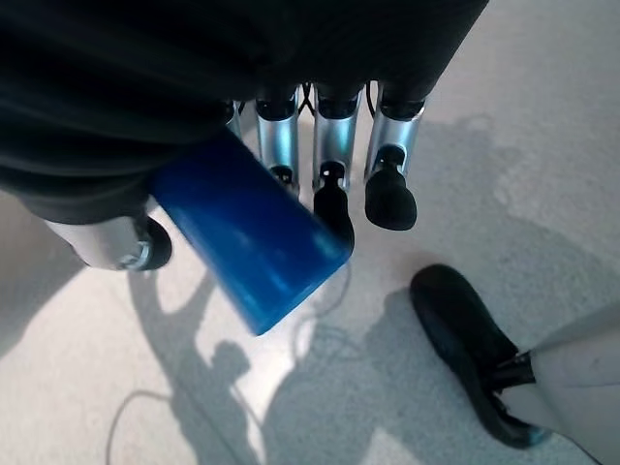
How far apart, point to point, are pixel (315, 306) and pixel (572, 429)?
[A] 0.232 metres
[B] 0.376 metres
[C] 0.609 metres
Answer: A
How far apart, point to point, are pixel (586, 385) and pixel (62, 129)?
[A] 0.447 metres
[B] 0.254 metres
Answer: B
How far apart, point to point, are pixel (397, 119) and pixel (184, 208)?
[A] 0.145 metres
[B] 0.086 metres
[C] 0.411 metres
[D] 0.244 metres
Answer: B
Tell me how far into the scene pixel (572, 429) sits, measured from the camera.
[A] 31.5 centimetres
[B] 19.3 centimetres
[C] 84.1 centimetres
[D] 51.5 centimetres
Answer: B
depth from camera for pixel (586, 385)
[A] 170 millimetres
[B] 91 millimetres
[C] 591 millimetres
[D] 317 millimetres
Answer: A
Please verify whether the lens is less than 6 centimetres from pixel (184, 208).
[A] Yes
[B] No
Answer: B
